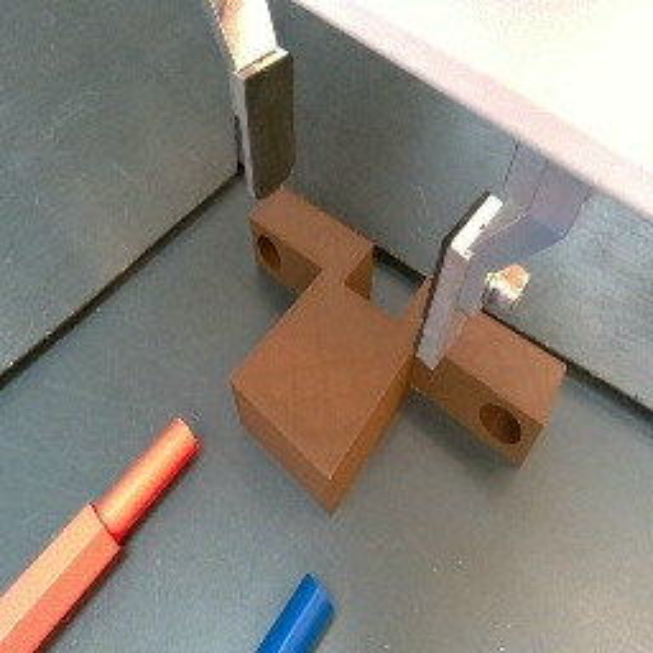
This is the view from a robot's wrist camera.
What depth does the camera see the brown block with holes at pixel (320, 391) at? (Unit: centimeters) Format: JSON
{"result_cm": 17.9}
